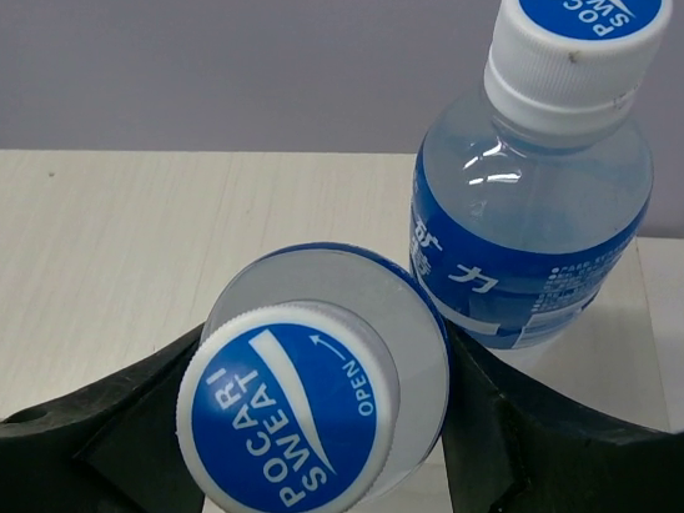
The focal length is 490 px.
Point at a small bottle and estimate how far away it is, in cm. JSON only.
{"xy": [533, 177], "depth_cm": 12.2}
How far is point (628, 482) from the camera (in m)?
0.048
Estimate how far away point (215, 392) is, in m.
0.068
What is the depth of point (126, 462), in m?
0.080
